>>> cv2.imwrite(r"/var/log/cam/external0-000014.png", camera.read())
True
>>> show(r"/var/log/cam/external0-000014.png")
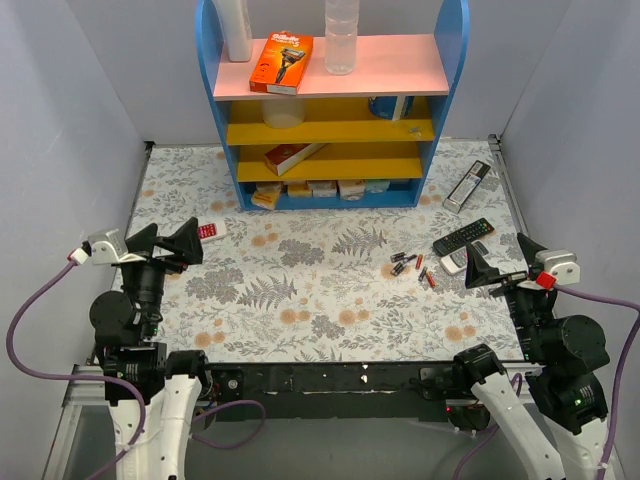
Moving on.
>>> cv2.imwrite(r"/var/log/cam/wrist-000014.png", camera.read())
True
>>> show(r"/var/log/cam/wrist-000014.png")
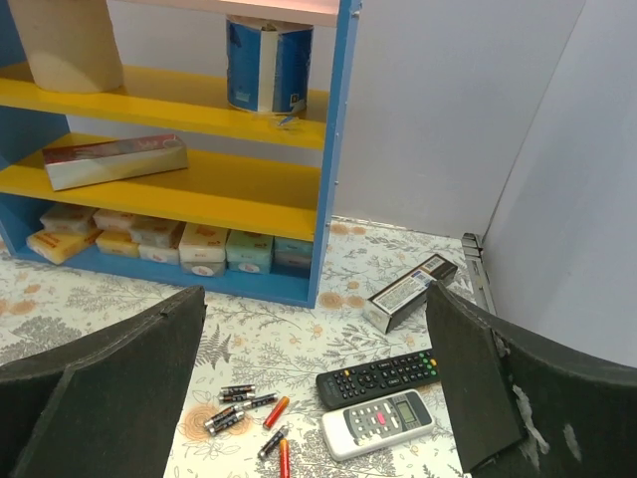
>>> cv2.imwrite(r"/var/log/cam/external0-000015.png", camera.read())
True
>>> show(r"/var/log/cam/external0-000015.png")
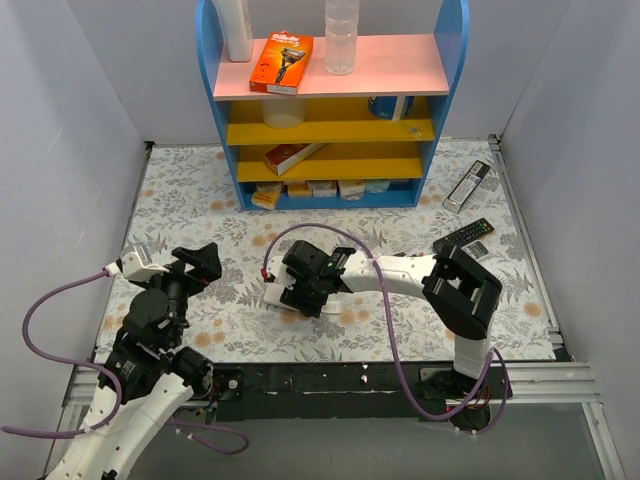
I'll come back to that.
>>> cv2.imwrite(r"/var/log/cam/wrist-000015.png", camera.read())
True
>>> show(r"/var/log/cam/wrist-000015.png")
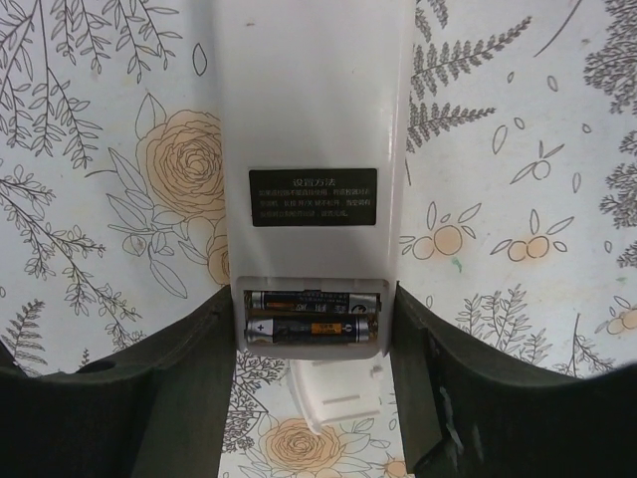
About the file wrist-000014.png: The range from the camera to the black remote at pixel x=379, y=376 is 0.503 meters.
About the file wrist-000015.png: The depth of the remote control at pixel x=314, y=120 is 0.106 meters.
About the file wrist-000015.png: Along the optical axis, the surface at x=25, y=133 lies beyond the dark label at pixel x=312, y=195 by 0.022 meters.
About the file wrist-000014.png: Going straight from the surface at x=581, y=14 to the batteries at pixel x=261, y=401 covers 0.715 meters.
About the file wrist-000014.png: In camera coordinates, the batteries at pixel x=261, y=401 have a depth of 0.476 meters.
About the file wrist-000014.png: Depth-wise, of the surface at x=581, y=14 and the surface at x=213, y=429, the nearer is the surface at x=213, y=429.
